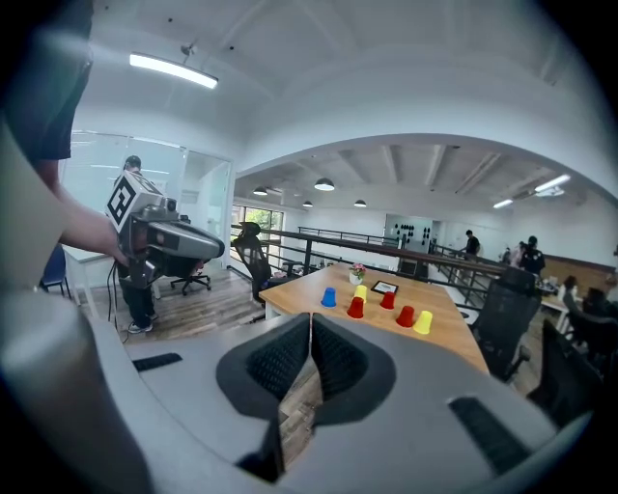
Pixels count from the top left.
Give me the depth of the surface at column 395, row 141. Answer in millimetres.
1240 mm

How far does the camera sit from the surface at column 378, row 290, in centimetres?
84.5 cm

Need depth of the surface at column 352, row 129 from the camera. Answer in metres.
1.383 m

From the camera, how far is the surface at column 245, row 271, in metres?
2.916 m

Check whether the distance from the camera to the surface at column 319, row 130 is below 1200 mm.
no

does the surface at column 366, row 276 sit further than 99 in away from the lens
no

